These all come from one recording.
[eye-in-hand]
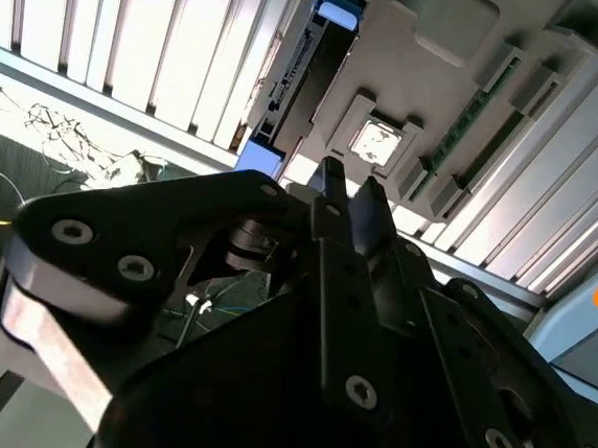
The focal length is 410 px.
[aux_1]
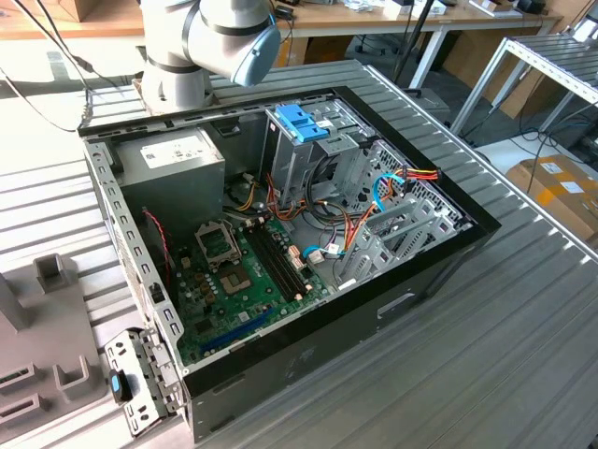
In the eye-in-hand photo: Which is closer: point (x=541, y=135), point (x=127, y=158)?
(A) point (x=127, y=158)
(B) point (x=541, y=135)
B
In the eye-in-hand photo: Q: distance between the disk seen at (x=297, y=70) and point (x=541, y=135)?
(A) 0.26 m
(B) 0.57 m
A
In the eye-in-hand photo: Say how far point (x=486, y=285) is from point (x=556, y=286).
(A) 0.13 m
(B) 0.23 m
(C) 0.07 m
C
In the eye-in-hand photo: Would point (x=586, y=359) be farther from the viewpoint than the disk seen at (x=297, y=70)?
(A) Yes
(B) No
A
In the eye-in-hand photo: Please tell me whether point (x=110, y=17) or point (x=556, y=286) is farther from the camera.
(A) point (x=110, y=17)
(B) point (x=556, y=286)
B
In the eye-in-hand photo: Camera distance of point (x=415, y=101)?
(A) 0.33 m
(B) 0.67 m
A
